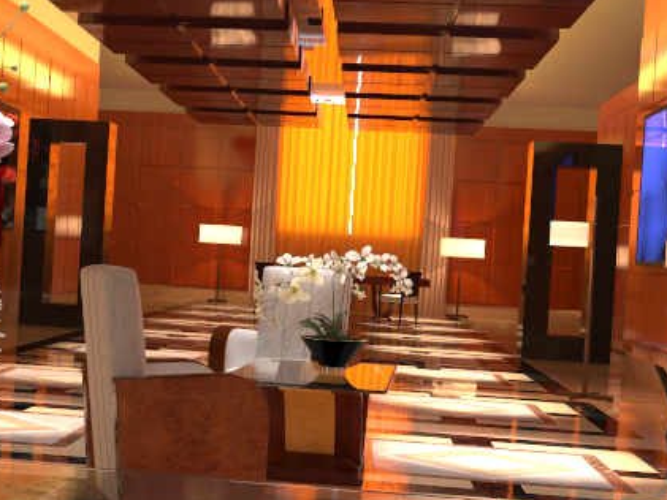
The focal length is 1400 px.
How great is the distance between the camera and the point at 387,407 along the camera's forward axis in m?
10.0

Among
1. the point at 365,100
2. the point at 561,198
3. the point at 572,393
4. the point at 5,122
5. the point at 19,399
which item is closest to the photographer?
the point at 5,122

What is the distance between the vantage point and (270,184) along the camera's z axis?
2794 cm

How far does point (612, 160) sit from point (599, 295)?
1.53m

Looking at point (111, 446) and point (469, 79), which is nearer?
point (111, 446)

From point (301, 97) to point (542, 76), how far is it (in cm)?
525

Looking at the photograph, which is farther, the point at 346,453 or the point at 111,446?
the point at 346,453

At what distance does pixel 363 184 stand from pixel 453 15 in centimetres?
1493

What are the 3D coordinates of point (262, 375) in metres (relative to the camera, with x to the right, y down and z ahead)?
(-0.32, 0.57, 6.33)

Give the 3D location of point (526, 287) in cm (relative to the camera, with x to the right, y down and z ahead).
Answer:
(218, 43, 1644)

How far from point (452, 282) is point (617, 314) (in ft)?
29.8

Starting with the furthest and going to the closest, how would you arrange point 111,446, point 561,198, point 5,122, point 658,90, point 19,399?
point 561,198
point 658,90
point 19,399
point 111,446
point 5,122

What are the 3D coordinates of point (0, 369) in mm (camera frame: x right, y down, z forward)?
(-2614, 944, 10837)

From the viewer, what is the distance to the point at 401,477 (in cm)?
688

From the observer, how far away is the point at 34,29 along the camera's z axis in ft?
56.9

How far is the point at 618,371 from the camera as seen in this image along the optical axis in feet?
50.7

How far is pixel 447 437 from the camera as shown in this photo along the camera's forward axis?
857 centimetres

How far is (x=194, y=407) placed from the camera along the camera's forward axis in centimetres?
498

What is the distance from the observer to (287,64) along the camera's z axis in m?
17.1

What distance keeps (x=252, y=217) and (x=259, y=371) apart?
70.4 ft

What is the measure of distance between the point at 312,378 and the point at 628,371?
892 cm

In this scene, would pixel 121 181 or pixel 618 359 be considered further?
pixel 121 181

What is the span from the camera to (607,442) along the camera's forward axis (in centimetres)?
892
